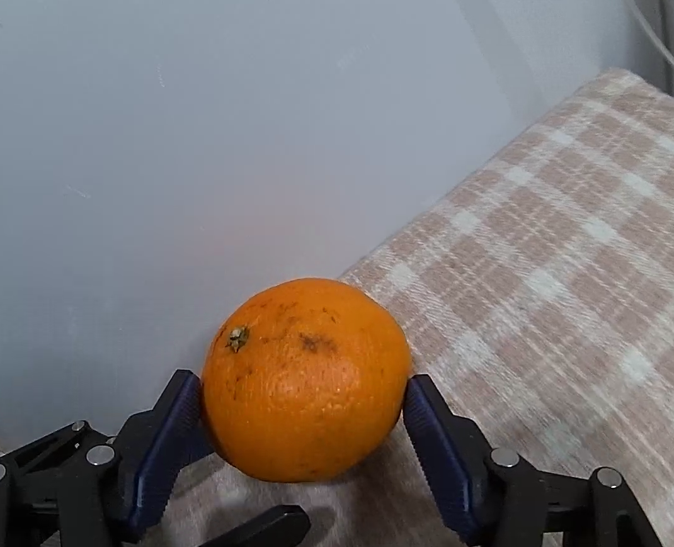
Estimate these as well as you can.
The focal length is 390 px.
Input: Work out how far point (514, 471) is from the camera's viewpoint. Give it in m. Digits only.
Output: 0.068
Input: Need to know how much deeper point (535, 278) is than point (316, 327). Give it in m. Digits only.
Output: 0.039
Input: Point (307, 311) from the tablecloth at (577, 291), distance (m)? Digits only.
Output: 0.102
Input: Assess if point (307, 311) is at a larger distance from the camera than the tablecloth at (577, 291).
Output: No
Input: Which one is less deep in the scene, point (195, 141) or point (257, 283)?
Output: point (195, 141)
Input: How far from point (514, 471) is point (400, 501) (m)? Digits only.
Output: 0.057
